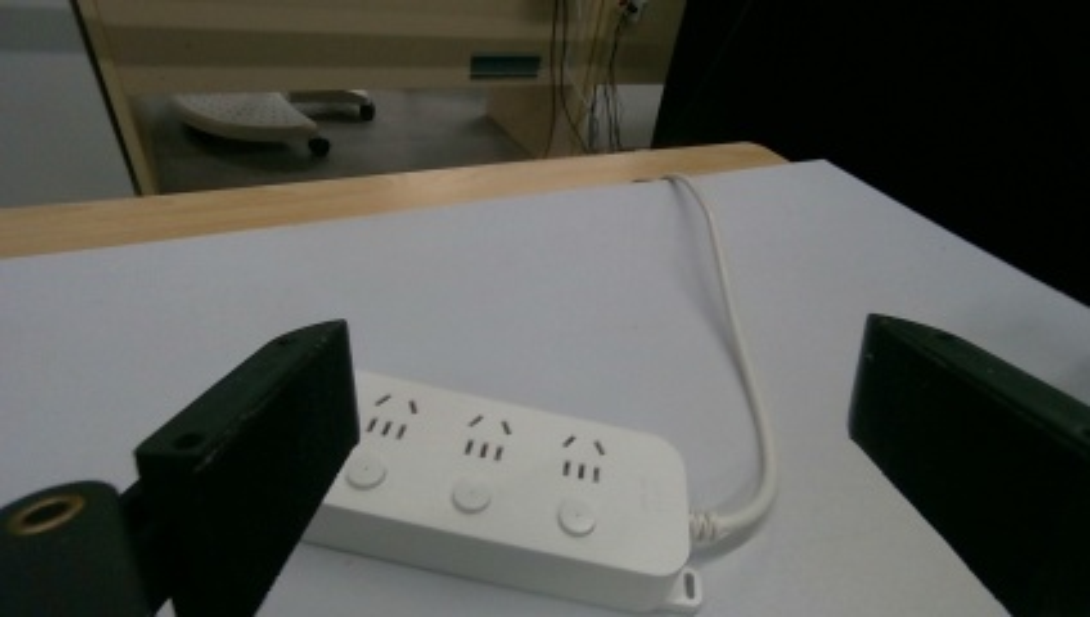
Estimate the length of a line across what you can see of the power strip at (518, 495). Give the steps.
Actual size ≈ 7.2 cm
Opposite edges: (499, 585), (537, 411)
Size in pixels = sqrt((537 - 499)^2 + (585 - 411)^2) = 178 px
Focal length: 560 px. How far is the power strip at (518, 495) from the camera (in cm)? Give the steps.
Distance from the camera = focal length * actual size / size in pixels = 560 * 7.2 / 178 = 22.7 cm
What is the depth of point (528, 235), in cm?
42.9
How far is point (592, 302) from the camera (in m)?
0.377
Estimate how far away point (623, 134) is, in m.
1.850
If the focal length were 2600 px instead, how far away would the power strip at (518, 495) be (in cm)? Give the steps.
Distance from the camera = focal length * actual size / size in pixels = 2600 * 7.2 / 178 = 105.2 cm
